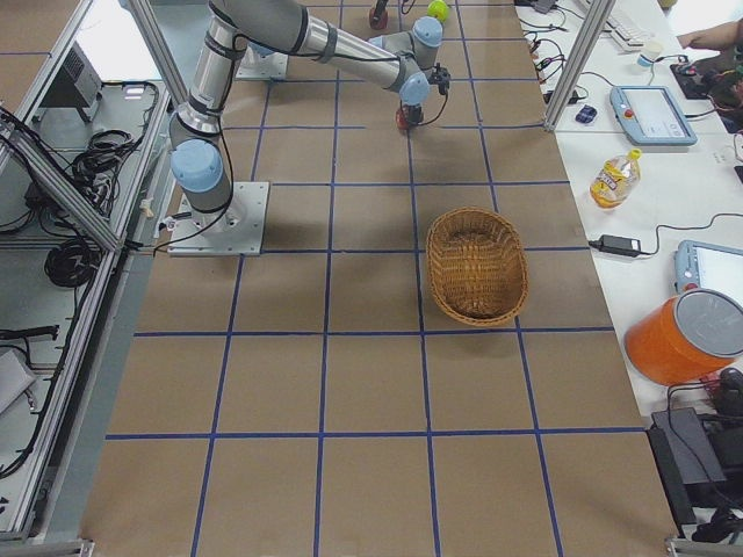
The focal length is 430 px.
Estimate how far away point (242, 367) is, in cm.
102.5
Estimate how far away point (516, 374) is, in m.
1.01
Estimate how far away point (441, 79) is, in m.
1.24
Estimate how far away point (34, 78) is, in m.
1.51
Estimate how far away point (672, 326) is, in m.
0.94
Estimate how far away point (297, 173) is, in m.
1.32
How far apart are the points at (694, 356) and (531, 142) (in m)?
0.78
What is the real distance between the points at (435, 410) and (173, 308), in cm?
70.0
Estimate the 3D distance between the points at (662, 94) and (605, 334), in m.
1.08
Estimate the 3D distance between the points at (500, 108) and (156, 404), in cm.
135.7
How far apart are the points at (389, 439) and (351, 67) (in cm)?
81.6
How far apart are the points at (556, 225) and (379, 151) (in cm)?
58.0
